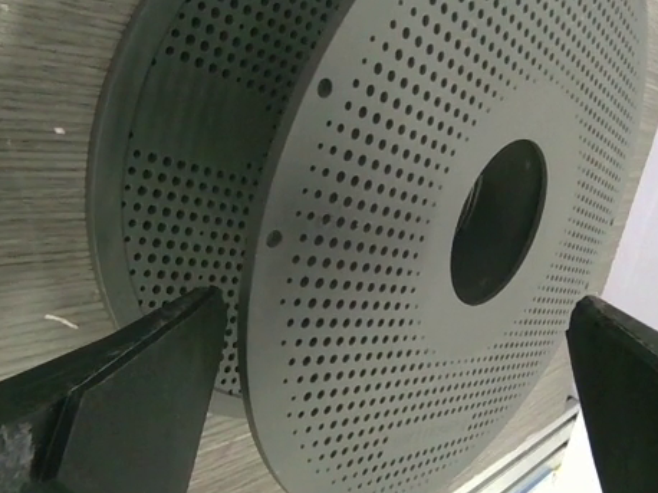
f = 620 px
> Determine if the end effector, advanced 1.8 cm along its pointing direction, would still be short of the grey perforated spool at (470,82).
yes
> How far across, left or right, is the grey perforated spool at (470,82) from the jaws?
1.8 cm right
